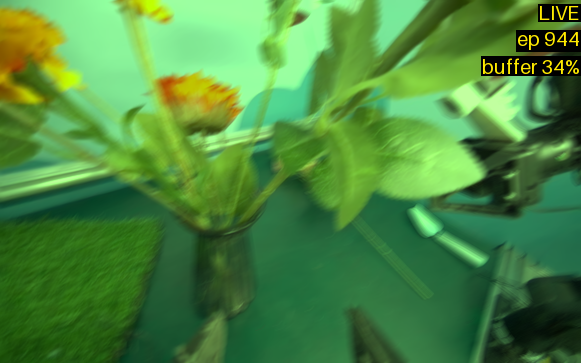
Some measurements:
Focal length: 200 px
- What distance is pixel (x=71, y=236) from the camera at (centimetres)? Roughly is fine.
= 37
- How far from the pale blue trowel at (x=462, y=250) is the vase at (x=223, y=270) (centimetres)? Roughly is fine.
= 58
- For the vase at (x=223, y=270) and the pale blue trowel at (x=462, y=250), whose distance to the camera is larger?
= pale blue trowel
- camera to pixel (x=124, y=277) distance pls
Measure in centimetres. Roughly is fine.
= 33
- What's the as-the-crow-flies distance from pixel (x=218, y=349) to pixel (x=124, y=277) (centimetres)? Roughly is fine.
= 35
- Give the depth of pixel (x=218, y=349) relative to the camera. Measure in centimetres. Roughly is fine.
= 8
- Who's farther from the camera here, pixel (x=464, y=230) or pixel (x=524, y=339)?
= pixel (x=464, y=230)
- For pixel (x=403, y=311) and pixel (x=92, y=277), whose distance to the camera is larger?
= pixel (x=403, y=311)
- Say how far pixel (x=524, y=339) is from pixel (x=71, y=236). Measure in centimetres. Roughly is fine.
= 82
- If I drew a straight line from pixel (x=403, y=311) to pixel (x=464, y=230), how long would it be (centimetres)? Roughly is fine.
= 40
